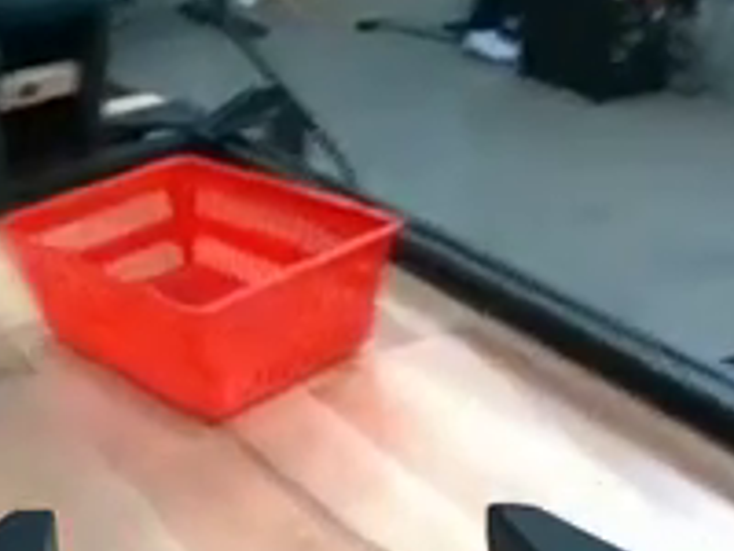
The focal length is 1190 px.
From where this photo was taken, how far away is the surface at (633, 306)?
Roughly 242.6 centimeters from the viewpoint.

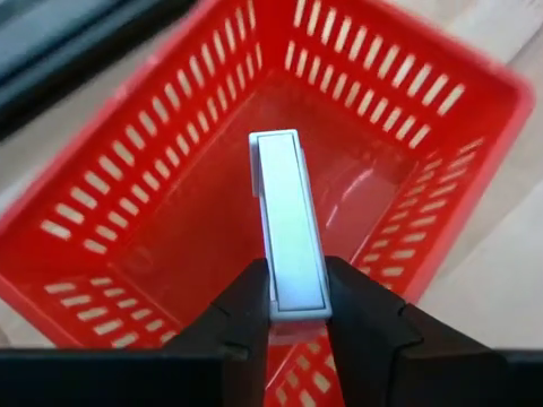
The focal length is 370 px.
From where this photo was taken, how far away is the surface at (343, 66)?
Roughly 15.7 centimeters from the viewpoint.

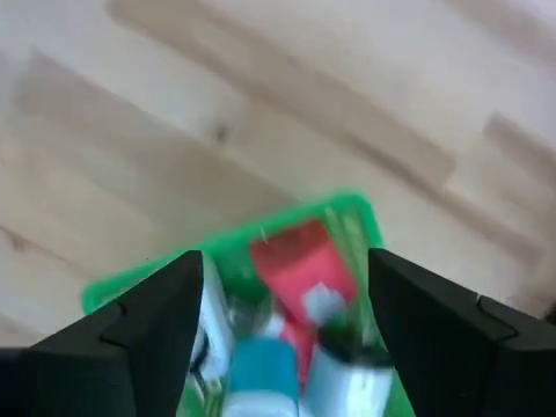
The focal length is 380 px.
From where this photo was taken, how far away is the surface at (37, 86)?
Roughly 16.9 centimeters from the viewpoint.

